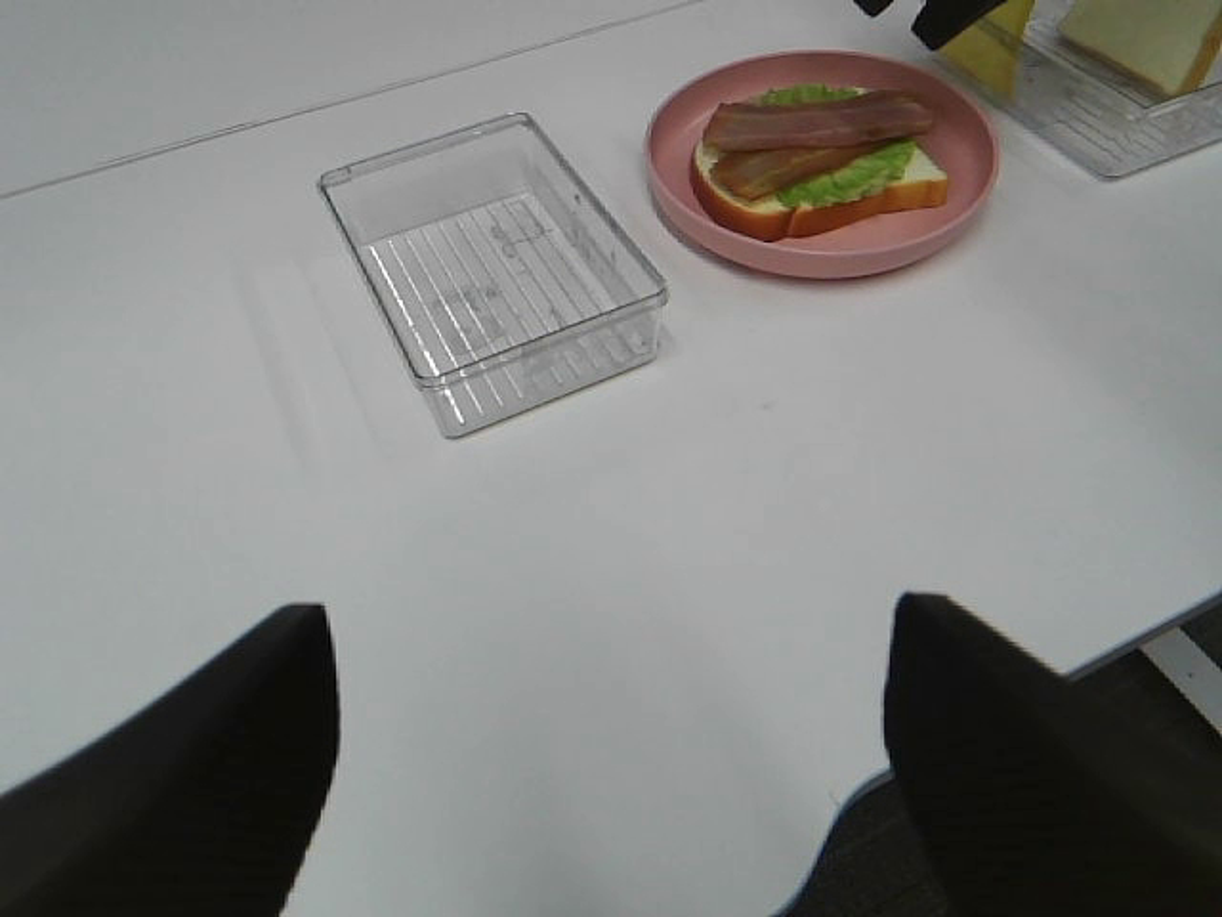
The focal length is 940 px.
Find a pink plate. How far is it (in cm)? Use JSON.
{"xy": [892, 239], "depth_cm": 54.5}
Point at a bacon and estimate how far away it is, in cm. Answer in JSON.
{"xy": [884, 113], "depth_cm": 56.6}
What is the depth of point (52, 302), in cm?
55.6
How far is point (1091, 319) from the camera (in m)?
0.50
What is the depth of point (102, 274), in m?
0.57
